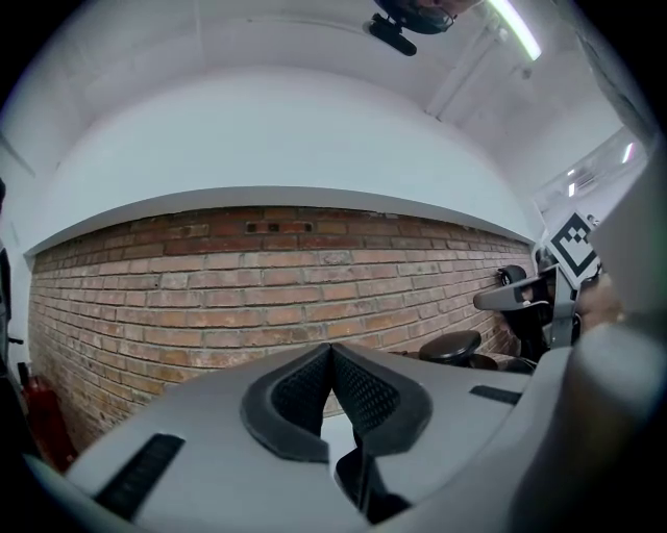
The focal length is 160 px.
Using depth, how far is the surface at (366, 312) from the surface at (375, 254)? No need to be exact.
215 mm
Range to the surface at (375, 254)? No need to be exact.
569 mm
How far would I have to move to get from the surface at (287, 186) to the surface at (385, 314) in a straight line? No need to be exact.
507 mm
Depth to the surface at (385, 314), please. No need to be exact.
507 mm
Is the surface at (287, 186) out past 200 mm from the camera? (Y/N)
Y
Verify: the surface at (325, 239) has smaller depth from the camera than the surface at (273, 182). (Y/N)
N
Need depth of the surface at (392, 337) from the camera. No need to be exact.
488 mm
